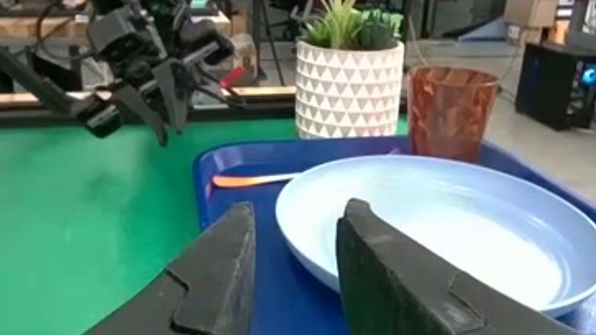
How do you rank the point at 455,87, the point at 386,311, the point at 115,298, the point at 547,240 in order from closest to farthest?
the point at 386,311 < the point at 115,298 < the point at 547,240 < the point at 455,87

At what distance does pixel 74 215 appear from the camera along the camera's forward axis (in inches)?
18.88

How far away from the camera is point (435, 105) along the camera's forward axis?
1.751ft

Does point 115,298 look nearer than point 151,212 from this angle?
Yes

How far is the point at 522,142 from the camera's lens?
338.9 centimetres

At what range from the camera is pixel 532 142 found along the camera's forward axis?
339.8 centimetres

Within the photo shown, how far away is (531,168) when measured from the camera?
56.9 cm

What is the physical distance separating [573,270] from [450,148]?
0.176 metres

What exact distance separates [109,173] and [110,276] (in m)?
0.201

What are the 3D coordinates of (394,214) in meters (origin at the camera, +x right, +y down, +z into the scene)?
(0.086, 0.042, 0.492)

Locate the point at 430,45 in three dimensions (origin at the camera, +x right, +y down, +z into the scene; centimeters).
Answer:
(133.1, -123.7, 545.8)

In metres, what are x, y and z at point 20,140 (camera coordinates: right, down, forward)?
(-0.355, -0.034, 0.657)

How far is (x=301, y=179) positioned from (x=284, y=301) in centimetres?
12.5

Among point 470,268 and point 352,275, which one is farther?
point 470,268

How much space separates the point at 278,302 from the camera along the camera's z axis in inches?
14.80

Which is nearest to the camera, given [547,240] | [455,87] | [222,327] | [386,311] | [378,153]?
[222,327]

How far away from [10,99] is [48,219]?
1.208 feet

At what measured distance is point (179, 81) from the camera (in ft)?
1.864

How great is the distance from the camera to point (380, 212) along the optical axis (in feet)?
1.615

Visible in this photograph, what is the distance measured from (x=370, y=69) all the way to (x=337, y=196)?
7.44 inches

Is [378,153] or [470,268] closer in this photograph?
[470,268]

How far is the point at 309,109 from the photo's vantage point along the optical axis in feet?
2.144

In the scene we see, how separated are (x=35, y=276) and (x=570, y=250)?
40.5cm
